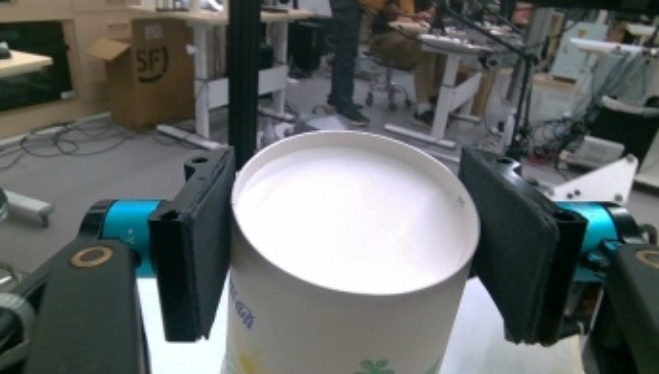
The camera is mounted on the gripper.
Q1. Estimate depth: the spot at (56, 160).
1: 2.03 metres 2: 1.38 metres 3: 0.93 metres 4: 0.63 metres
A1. 1

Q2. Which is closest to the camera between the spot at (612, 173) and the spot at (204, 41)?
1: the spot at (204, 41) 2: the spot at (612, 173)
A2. 2

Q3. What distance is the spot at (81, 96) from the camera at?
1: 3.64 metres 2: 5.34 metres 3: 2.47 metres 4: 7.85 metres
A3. 3

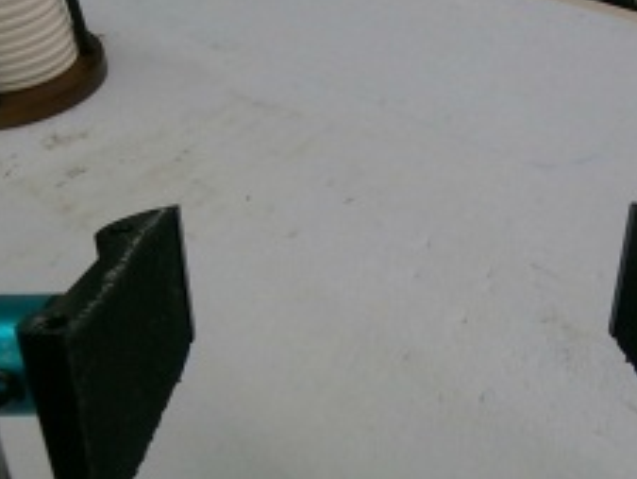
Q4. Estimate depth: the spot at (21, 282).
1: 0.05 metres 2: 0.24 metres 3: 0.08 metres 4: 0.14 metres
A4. 2

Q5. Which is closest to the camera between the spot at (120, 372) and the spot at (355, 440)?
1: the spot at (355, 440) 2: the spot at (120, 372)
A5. 2

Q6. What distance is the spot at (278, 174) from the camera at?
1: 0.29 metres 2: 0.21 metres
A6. 1

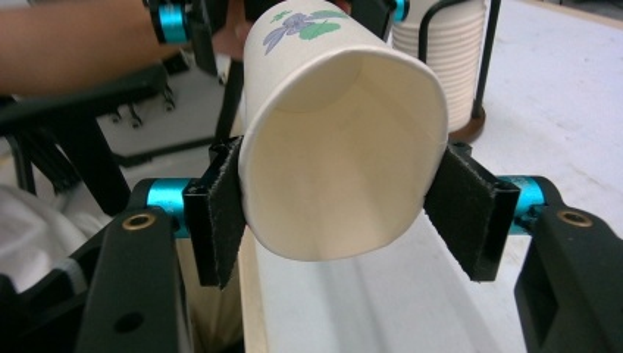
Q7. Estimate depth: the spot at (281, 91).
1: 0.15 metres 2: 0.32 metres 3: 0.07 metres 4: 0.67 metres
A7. 3

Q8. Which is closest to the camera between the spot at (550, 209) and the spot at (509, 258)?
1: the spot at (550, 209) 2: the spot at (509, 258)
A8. 1

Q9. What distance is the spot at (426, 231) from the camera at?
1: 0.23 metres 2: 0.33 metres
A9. 1

